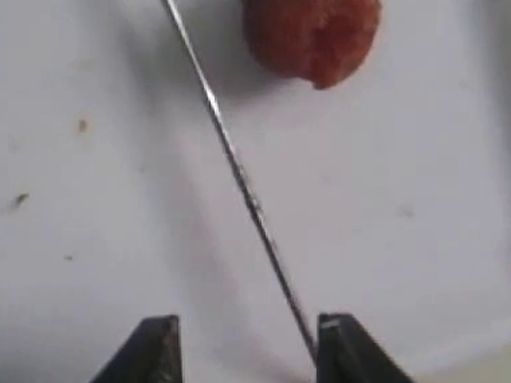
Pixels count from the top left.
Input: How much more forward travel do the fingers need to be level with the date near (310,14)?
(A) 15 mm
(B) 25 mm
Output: B
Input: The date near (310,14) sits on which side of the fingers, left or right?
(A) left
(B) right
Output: B
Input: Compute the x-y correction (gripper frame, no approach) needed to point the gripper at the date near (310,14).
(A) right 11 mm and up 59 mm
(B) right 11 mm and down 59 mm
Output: A
